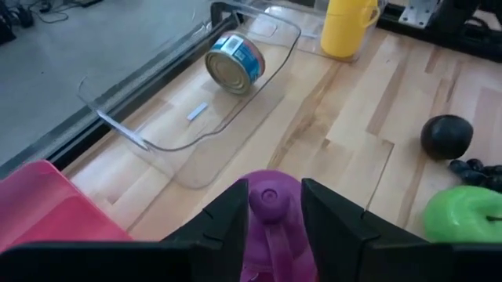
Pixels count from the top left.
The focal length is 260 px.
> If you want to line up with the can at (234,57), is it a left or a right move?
Left, as far as I can tell.
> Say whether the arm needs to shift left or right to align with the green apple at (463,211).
Easy: right.
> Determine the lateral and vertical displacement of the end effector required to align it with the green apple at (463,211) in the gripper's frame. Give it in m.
The gripper should go 0.185 m right and 0.085 m down.
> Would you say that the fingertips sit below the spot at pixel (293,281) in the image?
No.
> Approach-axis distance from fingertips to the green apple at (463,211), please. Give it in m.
About 0.102 m.
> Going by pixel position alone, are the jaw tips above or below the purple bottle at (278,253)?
The jaw tips appear above the purple bottle at (278,253) in the image.
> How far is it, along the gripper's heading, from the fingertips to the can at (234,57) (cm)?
26.8 cm ahead.
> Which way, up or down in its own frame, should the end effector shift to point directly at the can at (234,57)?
For pointing at the can at (234,57), the required vertical shift in the end effector's frame is up.
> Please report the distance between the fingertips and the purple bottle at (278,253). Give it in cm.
2.7 cm away.
